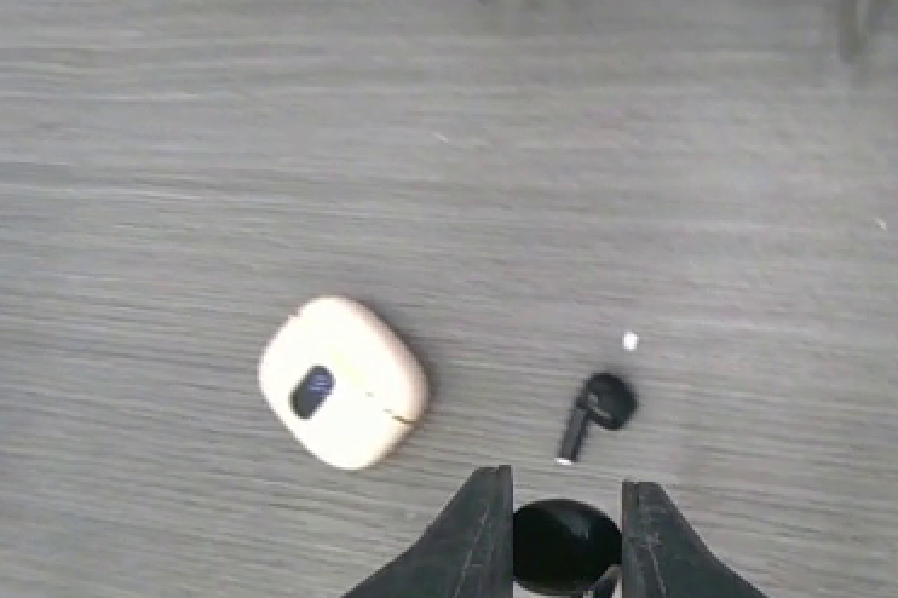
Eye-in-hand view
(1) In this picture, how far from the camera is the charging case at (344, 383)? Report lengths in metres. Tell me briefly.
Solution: The camera sees the charging case at (344, 383) at a depth of 0.291 m.
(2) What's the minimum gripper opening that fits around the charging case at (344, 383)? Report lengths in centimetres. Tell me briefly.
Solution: The breadth of the charging case at (344, 383) is about 5.3 cm.
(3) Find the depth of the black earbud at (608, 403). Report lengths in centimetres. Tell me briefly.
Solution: In camera coordinates, the black earbud at (608, 403) has a depth of 28.1 cm.
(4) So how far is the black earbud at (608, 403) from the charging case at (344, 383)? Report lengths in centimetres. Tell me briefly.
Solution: Going straight from the black earbud at (608, 403) to the charging case at (344, 383) covers 8.1 cm.
